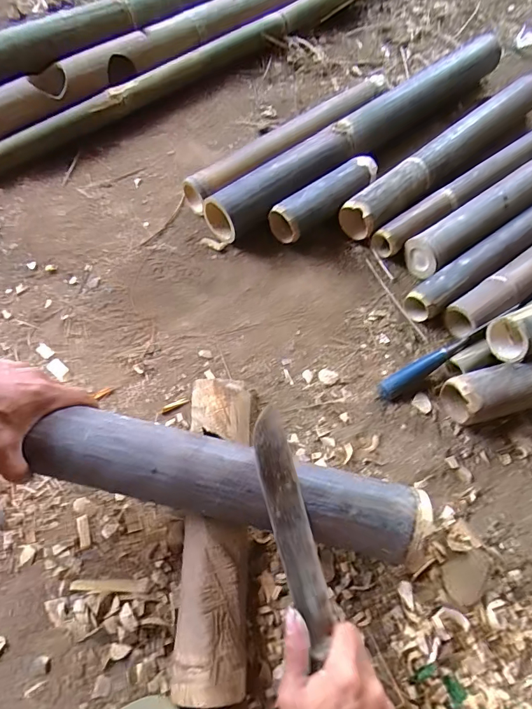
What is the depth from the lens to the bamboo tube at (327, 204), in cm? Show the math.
Edges: (271, 232), (375, 163)
True size across the line of sight ≈ 20.5 cm
Apparent size = √((375 - 271)² + (232 - 163)²) = 125 px
Focal length ≈ 420 px
Depth = focal length × true size / apparent size = 420 × 20.5 / 125 = 68.9 cm
